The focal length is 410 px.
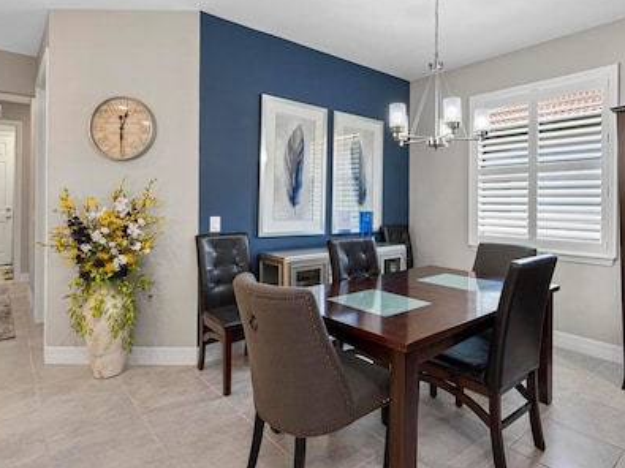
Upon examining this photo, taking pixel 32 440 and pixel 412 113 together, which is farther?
pixel 412 113

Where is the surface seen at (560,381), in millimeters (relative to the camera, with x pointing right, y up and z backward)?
(1780, -1055, -2739)

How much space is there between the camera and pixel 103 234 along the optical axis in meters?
3.16

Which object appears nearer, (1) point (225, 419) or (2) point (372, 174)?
(1) point (225, 419)

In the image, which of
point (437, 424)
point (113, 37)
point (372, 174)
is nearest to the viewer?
point (437, 424)

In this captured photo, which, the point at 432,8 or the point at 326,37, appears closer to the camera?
the point at 432,8

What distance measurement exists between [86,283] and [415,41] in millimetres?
3253

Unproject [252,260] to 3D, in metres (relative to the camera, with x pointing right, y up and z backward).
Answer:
(-0.48, -0.21, -3.71)

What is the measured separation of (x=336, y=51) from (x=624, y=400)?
12.0 feet

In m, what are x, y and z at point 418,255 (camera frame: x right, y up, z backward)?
(1.26, -0.24, -4.63)

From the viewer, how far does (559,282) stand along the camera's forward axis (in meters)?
3.30

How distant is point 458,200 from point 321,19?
7.26 ft

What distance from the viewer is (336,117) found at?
4053 mm

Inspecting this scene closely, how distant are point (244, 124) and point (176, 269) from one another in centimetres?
130

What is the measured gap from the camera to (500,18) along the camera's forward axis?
2.85 metres

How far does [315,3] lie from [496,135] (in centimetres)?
206

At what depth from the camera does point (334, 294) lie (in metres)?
2.33

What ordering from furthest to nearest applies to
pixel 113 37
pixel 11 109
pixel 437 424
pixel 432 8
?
pixel 11 109, pixel 113 37, pixel 432 8, pixel 437 424

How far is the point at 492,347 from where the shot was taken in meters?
1.79

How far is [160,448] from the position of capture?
2.37 meters

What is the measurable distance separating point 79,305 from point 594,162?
405 centimetres

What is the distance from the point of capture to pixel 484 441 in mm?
2145

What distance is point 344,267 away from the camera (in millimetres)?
3015
